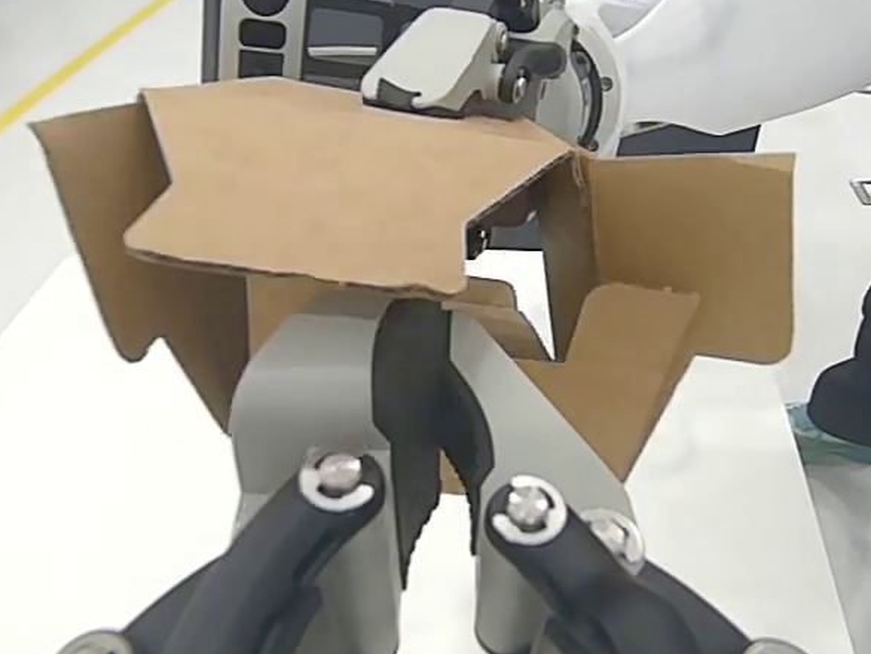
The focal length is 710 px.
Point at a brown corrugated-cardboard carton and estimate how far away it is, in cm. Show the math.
Position in the image: (216, 207)
Endpoints: (72, 229), (792, 321)
Span in the image = sqrt((792 - 72)^2 + (321 - 229)^2) = 726 px
Physical span ≈ 12.0 cm
Distance from the camera = focal length * physical span / span in the image = 710 * 12.0 / 726 = 11.7 cm
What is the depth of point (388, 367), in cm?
10.5
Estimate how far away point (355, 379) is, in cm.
10.0
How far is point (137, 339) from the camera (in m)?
0.120
